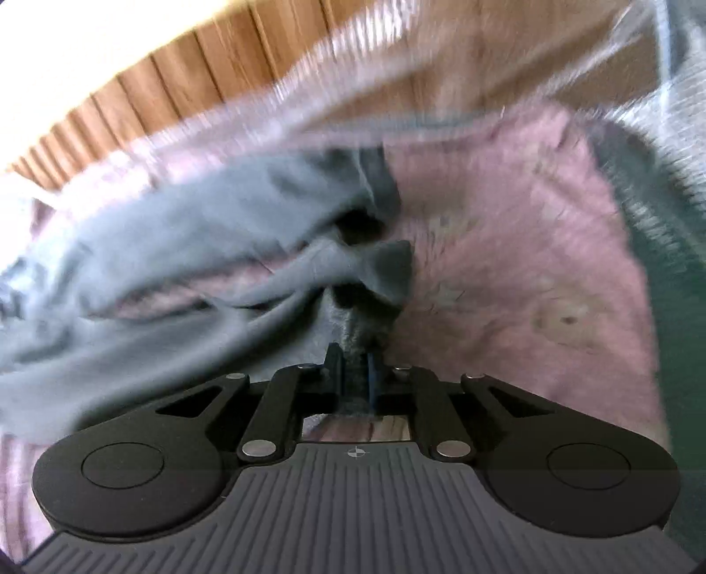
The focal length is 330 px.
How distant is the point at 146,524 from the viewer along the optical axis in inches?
1.36

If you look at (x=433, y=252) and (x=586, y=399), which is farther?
(x=433, y=252)

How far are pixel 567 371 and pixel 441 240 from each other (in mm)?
141

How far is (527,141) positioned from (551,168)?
0.043 metres

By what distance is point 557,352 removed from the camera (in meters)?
0.179

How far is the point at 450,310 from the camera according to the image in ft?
0.708

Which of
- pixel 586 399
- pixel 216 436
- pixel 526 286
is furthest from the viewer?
pixel 526 286

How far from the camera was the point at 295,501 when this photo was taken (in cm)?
4.6

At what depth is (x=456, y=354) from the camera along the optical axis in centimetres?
19.5

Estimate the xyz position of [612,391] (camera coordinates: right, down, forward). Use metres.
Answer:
(0.155, 0.059, 0.152)

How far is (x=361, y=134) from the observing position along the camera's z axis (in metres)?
0.351

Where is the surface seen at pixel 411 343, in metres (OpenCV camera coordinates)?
(0.033, 0.031, 0.206)

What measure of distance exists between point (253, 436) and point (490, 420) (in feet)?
0.172

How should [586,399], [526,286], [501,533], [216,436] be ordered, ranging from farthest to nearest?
[526,286] → [586,399] → [216,436] → [501,533]

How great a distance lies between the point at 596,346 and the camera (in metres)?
0.171

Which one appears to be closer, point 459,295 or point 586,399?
point 586,399

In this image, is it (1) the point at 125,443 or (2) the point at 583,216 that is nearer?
(1) the point at 125,443

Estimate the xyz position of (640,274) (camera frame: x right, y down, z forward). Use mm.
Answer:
(218, -16, 187)

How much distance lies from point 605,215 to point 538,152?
9.5cm

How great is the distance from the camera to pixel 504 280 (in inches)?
8.70

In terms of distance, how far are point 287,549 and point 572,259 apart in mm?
256

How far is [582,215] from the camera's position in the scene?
0.231 m
